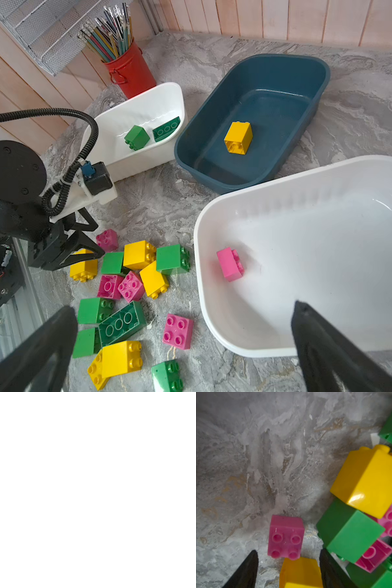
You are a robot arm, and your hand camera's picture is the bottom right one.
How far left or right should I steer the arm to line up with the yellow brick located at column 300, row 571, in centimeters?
right by 1.4 centimeters
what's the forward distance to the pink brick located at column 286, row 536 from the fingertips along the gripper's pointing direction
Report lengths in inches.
0.4 inches
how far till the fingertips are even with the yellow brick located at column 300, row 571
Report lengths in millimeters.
6 millimeters
